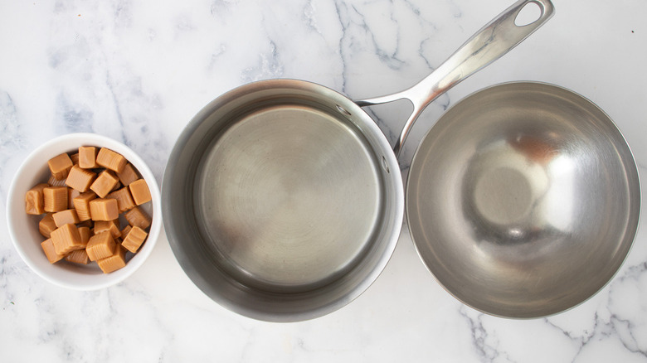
(1) camera to the metal mixing bowl at pixel (523, 199) distance pls
Solution: 482 mm, roughly.
(2) For a two-finger grasp, how wide is the metal mixing bowl at pixel (523, 199)?
Solution: Around 199 mm across.
(3) Any idea how wide the white ceramic bowl at pixel (30, 223) is?
Solution: roughly 124 mm
(4) Please work out how wide the saucepan interior at pixel (282, 200) is.
Solution: About 206 mm.
